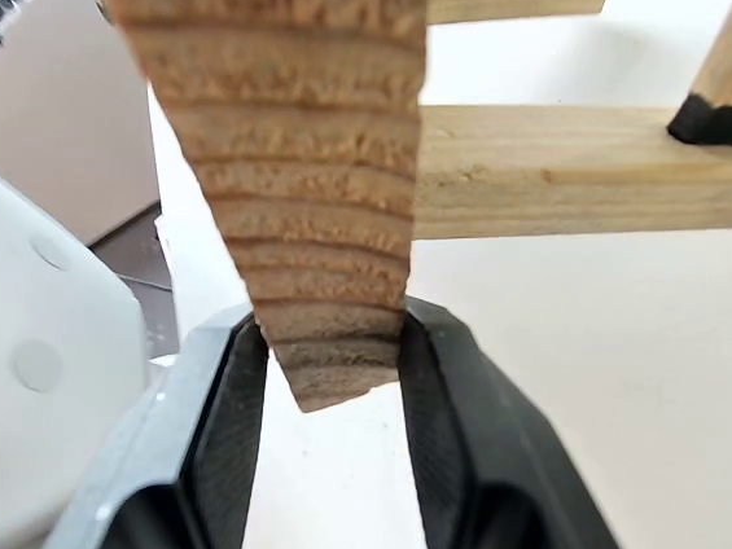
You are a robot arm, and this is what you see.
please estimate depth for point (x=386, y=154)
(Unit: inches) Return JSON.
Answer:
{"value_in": 2.4}
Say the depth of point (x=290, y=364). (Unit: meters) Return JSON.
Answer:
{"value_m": 0.086}
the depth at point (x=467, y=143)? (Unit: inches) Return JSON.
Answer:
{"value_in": 3.9}
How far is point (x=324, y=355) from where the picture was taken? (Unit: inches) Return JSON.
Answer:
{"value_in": 3.4}
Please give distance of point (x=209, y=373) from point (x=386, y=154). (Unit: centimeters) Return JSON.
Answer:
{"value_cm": 4.6}
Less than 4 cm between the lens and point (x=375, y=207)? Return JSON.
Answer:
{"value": false}
